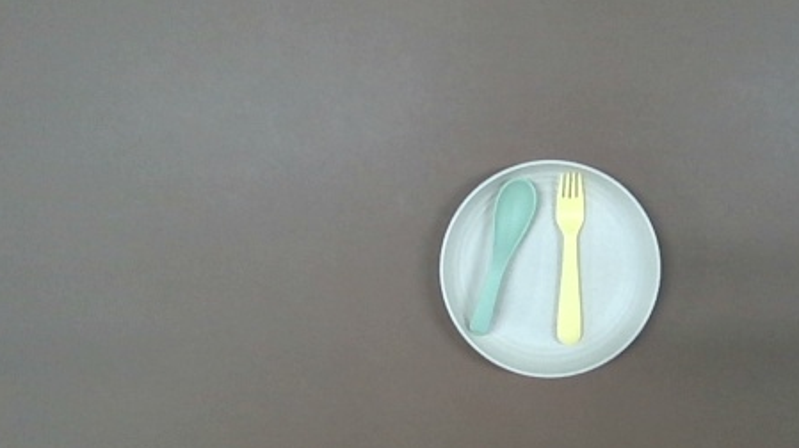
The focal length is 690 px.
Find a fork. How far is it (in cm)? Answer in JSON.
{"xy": [572, 196], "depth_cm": 63.7}
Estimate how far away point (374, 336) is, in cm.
66.3
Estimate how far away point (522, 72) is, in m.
0.630
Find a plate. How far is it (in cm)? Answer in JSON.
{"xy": [618, 237], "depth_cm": 64.3}
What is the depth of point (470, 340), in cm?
64.2
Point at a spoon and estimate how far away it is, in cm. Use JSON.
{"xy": [516, 201], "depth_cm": 63.8}
